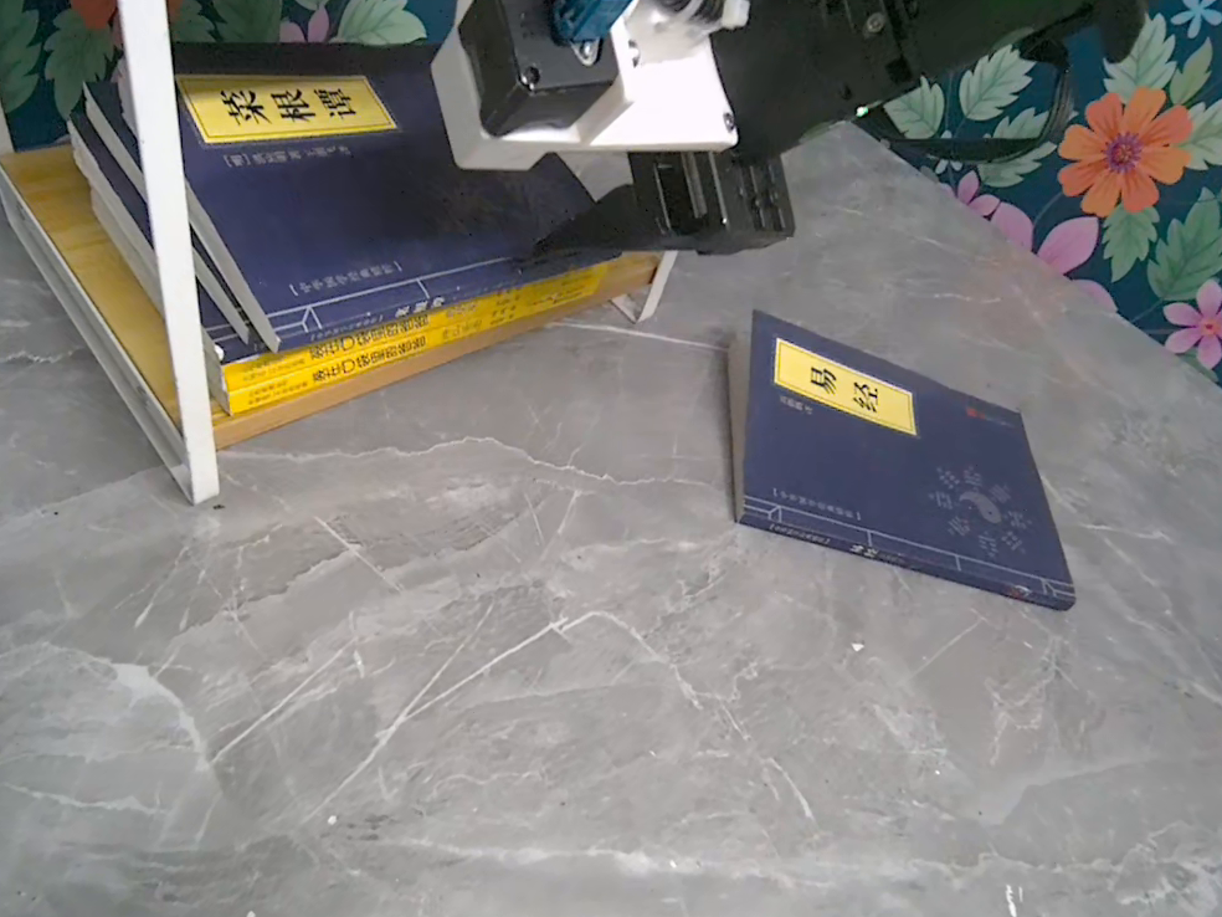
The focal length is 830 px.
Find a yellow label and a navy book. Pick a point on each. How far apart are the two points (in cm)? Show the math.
Yellow label: pixel (811, 377), depth ≈ 47.8 cm
Navy book: pixel (878, 465), depth ≈ 46.1 cm
Difference across the image ≈ 5.8 cm
Depth difference = 47.8 - 46.1 = 1.7 cm
Straight-line distance = sqrt(difference across the image^2 + depth difference^2) = sqrt(5.8^2 + 1.7^2) = 6.0 cm
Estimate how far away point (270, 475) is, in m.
0.381
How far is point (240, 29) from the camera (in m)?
0.540
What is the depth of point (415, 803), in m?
0.309
